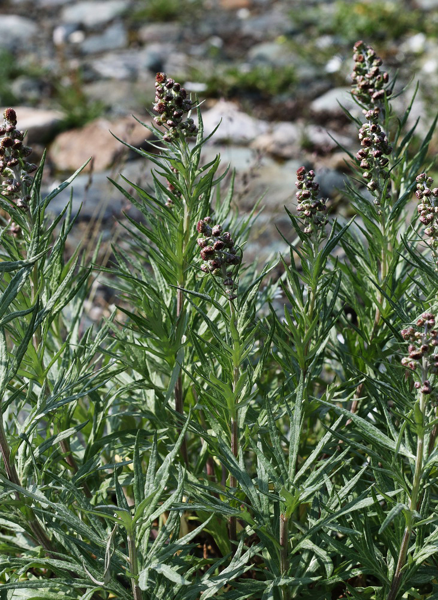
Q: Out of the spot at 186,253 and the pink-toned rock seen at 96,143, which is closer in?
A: It looks like the spot at 186,253 is nearer.
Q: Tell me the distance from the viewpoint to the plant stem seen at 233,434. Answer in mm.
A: About 683 mm from the camera.
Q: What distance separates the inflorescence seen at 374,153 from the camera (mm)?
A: The inflorescence seen at 374,153 sits about 674 mm away.
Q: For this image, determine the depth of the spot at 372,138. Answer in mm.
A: It's roughly 677 mm from the lens.
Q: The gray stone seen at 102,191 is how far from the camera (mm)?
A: Roughly 1293 mm.
